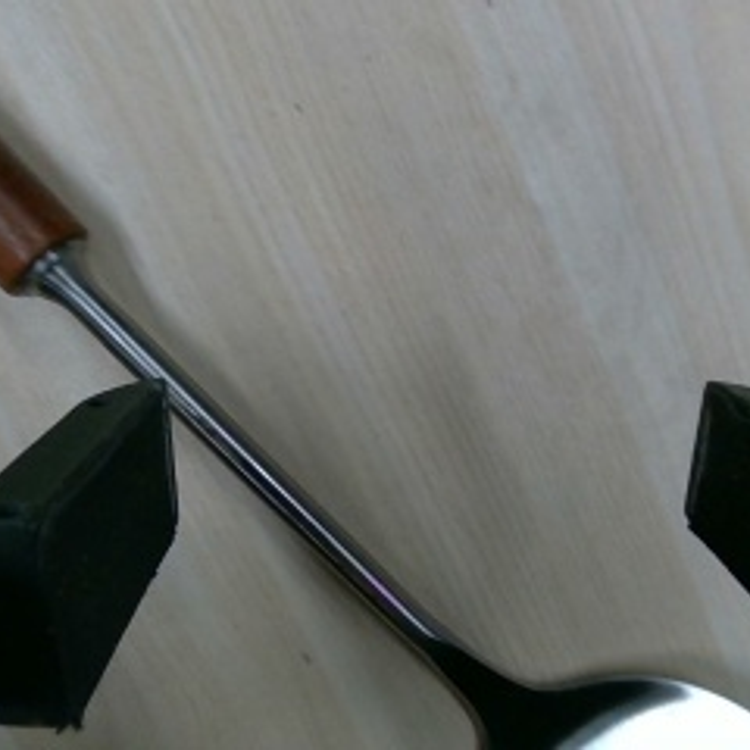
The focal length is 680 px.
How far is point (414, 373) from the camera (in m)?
0.141
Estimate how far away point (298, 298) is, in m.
0.136
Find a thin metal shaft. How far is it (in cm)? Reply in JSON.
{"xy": [60, 279], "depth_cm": 12.3}
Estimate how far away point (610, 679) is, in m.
0.153
